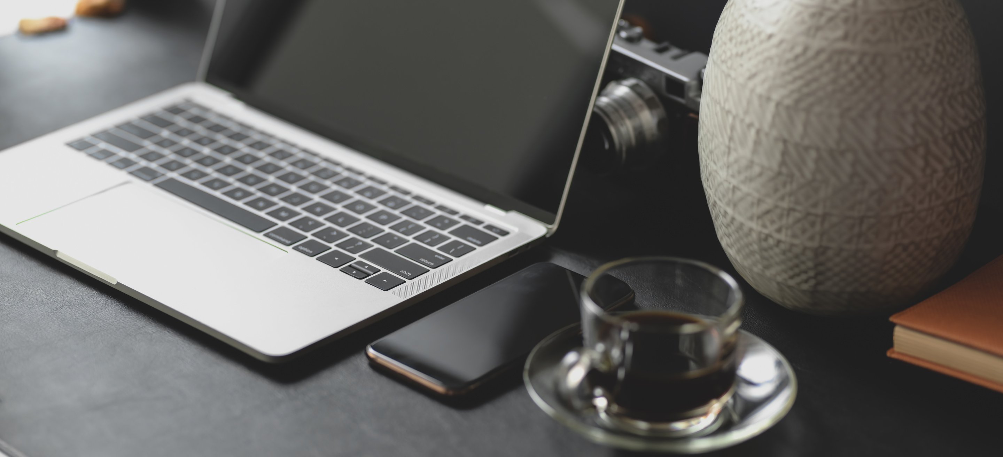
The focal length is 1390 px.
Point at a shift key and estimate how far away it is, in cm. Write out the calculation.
Location: (394, 264)
Edge pixels: (364, 253), (423, 274)
Apparent size = sqrt((423 - 364)^2 + (274 - 253)^2) = 63 px
Actual size ≈ 3.5 cm
Distance from the camera = focal length * actual size / apparent size = 1390 * 3.5 / 63 = 77.2 cm
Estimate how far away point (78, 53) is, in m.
1.138
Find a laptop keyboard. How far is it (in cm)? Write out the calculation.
Location: (290, 194)
Edge pixels: (70, 142), (486, 245)
Apparent size = sqrt((486 - 70)^2 + (245 - 142)^2) = 429 px
Actual size ≈ 26.3 cm
Distance from the camera = focal length * actual size / apparent size = 1390 * 26.3 / 429 = 85.2 cm
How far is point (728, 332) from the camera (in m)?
0.636
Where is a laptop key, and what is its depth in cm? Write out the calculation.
Location: (217, 205)
Edge pixels: (157, 182), (269, 228)
Apparent size = sqrt((269 - 157)^2 + (228 - 182)^2) = 121 px
Actual size ≈ 7.3 cm
Distance from the camera = focal length * actual size / apparent size = 1390 * 7.3 / 121 = 83.9 cm
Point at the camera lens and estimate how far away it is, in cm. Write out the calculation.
Location: (625, 126)
Edge pixels: (600, 170), (647, 85)
Apparent size = sqrt((647 - 600)^2 + (170 - 85)^2) = 97 px
Actual size ≈ 5.8 cm
Distance from the camera = focal length * actual size / apparent size = 1390 * 5.8 / 97 = 83.1 cm
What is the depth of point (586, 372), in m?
0.648
